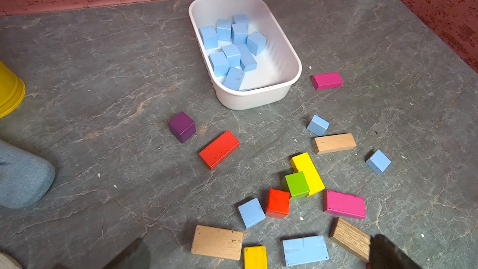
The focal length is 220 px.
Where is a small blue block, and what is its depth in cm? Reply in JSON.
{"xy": [305, 250], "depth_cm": 29.9}
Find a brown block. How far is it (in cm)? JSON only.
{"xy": [219, 243], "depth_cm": 27.4}
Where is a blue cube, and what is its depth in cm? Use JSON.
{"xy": [378, 161], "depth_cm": 38.7}
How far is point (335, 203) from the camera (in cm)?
33.8
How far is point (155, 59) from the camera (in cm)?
43.9
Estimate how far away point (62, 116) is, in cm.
35.3
